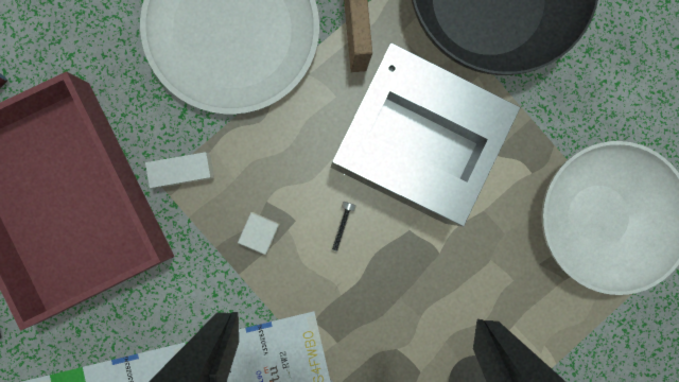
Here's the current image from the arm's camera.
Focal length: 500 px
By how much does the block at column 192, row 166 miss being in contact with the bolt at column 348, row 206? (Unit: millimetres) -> 105
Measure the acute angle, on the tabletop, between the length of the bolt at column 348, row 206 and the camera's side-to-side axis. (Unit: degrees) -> 72
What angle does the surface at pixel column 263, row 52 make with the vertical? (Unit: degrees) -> 90
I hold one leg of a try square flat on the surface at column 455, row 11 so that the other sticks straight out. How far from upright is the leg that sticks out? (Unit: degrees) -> 0
